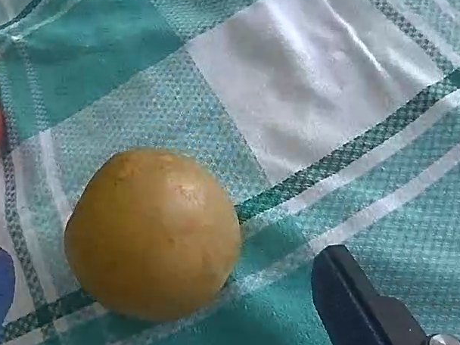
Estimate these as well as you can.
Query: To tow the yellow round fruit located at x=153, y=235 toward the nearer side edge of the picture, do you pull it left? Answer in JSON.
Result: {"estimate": "yes"}
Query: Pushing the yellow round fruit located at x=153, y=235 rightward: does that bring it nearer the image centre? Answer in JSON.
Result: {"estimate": "yes"}
